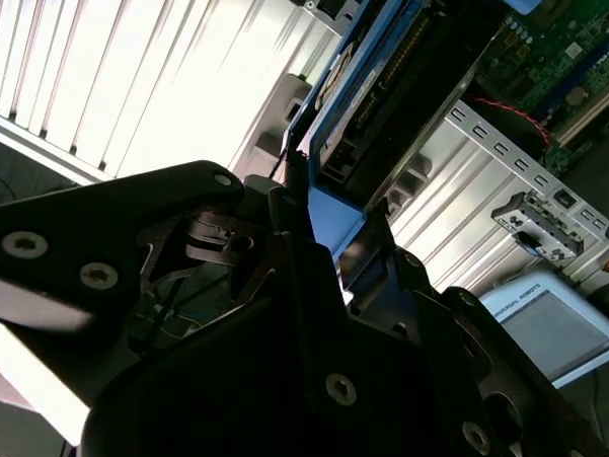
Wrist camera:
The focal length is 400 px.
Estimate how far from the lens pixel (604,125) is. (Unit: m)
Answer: 0.432 m
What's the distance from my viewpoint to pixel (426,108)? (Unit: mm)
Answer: 128 mm
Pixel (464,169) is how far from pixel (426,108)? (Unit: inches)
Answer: 15.6 in
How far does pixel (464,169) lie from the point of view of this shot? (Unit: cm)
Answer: 49.0 cm
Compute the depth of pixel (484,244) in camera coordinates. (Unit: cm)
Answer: 54.3 cm
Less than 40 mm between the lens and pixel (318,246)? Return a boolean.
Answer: False
